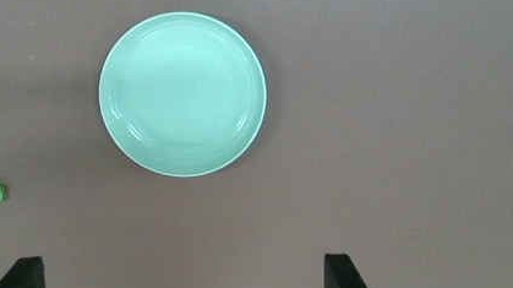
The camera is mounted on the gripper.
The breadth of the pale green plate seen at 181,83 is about 20 centimeters.
